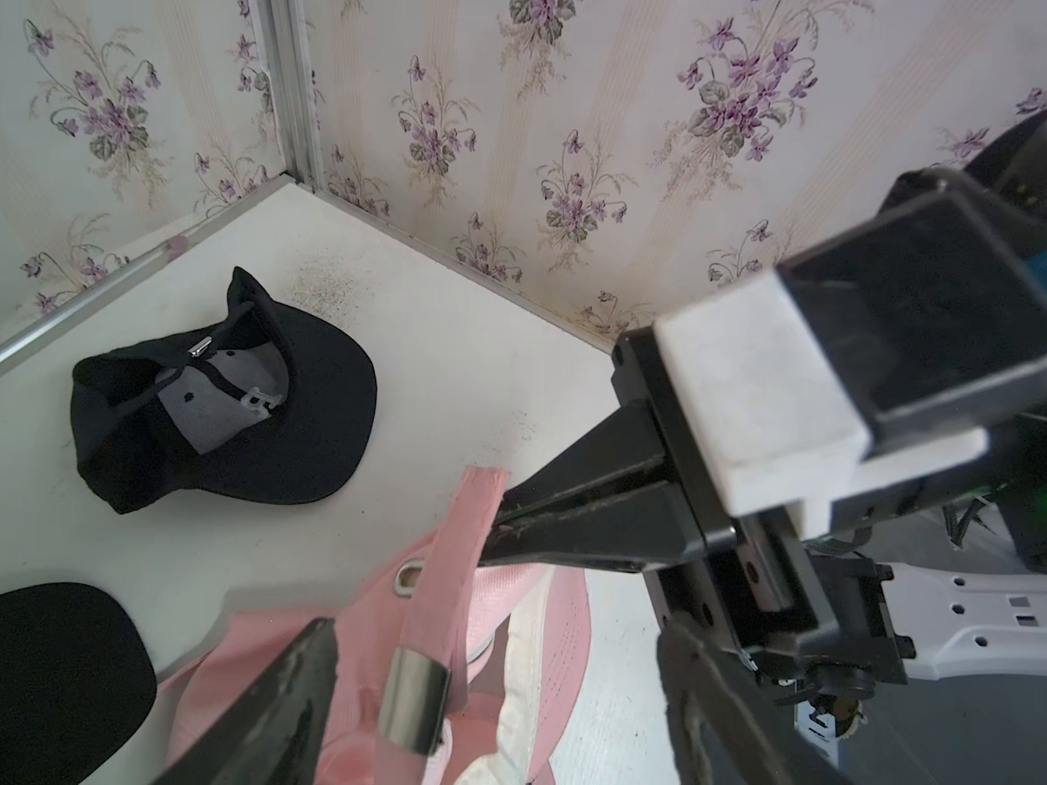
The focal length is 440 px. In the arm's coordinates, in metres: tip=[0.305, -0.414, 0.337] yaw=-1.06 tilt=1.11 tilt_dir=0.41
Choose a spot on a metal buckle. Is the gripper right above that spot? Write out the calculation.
Metal buckle: pixel (416, 691)
Going straight down, the gripper lands at: (475, 658)
Error right in the picture ≈ -0.016 m
Error up in the picture ≈ -0.008 m
Picture right, in the arm's axes = (cos(yaw), sin(yaw)) = (cos(-1.06), sin(-1.06)) = (0.489, -0.872)
Picture up, in the arm's axes = (-sin(yaw), cos(yaw)) = (0.872, 0.489)
Move = error right * picture right + error up * picture up = -0.016 * (0.489, -0.872) + (-0.008) * (0.872, 0.489) = (-0.015, 0.010) m
Target = tip + move = (0.305, -0.414) + (-0.015, 0.010) = (0.290, -0.404) m
Distance to move = sqrt((-0.015)^2 + 0.010^2) = 0.018 m
Lined up (within 0.02 m)? 0.018 < 0.02, so yes
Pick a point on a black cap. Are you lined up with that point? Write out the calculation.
Black cap: pixel (233, 407)
Going straight down, the gripper lands at: (475, 658)
Error right in the picture ≈ -0.206 m
Error up in the picture ≈ 0.222 m
Picture right, in the arm's axes = (cos(yaw), sin(yaw)) = (cos(-1.06), sin(-1.06)) = (0.489, -0.872)
Picture up, in the arm's axes = (-sin(yaw), cos(yaw)) = (0.872, 0.489)
Move = error right * picture right + error up * picture up = -0.206 * (0.489, -0.872) + 0.222 * (0.872, 0.489) = (0.093, 0.288) m
Target = tip + move = (0.305, -0.414) + (0.093, 0.288) = (0.398, -0.126) m
Distance to move = sqrt(0.093^2 + 0.288^2) = 0.303 m
Lined up (within 0.02 m)? 0.303 >= 0.02, so no
